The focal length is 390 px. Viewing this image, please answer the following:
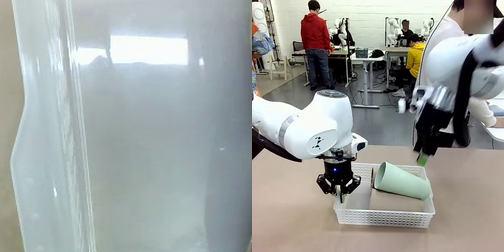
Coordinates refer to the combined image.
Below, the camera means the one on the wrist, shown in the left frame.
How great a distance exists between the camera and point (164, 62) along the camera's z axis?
0.184 metres

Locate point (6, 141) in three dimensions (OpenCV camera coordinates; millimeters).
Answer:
(-57, 7, 181)

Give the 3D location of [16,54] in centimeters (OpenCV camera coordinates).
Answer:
(-5.0, -3.4, 17.3)

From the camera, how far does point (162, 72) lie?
18.5cm

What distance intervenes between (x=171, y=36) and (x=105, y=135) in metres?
0.057

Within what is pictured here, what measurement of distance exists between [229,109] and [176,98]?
0.029 m

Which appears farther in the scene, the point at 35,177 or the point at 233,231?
the point at 233,231

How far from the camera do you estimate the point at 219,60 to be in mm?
188

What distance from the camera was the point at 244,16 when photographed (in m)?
0.185

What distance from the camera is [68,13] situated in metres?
0.172

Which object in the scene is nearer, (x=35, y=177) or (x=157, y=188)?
(x=35, y=177)

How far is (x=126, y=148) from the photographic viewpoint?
0.623 feet

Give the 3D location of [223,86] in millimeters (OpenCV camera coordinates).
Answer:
(49, -20, 191)

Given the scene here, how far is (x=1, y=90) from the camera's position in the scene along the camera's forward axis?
6.90 inches

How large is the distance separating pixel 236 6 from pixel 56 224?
0.453 ft

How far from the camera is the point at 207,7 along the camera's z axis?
178 mm

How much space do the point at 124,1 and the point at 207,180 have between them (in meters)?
0.099

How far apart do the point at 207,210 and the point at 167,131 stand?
5.0 centimetres

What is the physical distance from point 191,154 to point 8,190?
94mm

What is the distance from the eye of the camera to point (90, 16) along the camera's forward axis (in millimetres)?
175
